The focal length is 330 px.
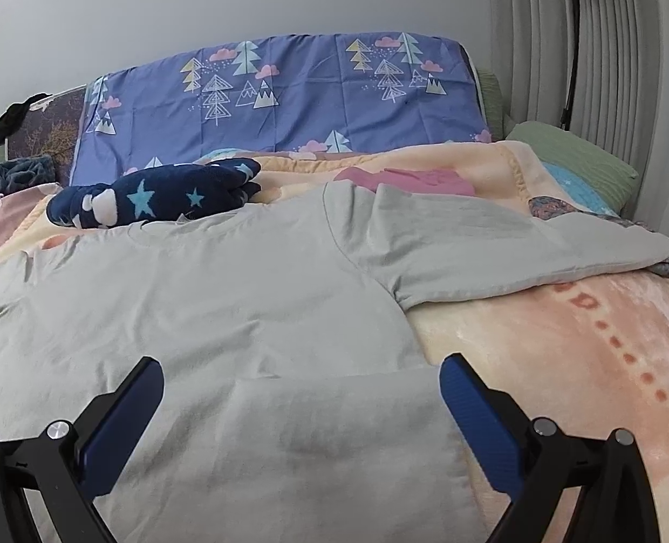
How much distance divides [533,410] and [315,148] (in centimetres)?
97.1

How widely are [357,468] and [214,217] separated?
0.34 metres

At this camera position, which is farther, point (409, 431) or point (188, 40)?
point (188, 40)

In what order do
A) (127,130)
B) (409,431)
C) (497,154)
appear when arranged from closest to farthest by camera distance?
1. (409,431)
2. (497,154)
3. (127,130)

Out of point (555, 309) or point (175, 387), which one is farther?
point (555, 309)

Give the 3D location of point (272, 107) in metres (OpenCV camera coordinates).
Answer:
(-0.192, -0.532, 0.970)

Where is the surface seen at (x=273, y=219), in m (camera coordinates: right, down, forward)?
(-0.073, -0.063, 0.390)

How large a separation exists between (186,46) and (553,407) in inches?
55.12

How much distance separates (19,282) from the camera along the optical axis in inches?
11.05

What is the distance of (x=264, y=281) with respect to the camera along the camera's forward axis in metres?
0.29

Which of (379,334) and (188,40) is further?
(188,40)

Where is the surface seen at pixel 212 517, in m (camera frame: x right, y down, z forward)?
(-0.059, 0.127, 0.127)

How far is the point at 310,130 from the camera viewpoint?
39.08 inches

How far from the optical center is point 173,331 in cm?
24.2

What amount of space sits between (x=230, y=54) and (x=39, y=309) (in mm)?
1036

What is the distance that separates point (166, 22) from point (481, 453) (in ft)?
4.75

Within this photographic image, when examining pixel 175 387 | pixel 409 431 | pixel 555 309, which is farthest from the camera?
pixel 555 309

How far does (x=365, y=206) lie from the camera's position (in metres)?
0.35

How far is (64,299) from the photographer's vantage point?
0.877 ft

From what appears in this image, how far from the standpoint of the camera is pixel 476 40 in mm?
1159

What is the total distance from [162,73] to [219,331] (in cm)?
111.5

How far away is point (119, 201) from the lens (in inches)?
16.52

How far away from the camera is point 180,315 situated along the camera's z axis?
260mm
